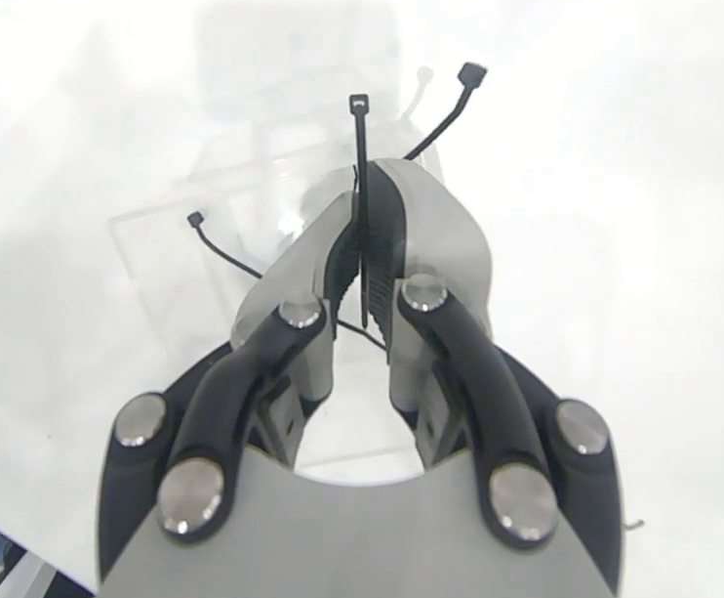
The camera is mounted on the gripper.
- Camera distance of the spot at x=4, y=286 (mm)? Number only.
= 177
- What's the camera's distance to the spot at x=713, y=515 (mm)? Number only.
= 211
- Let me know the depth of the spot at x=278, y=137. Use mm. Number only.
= 142
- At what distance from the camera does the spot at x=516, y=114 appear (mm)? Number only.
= 135
